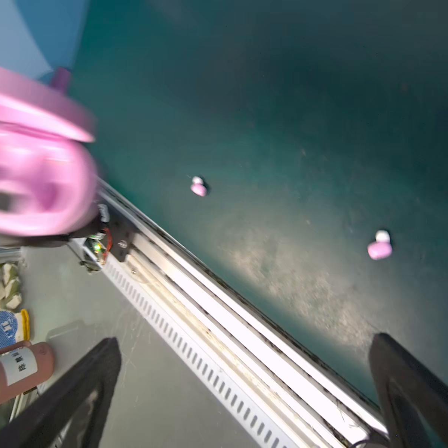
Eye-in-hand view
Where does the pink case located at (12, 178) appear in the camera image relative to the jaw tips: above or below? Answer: above
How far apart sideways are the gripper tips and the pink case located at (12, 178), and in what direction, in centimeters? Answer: 8.3 centimeters to the left
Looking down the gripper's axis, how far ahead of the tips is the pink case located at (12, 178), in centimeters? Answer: 2.4 centimeters
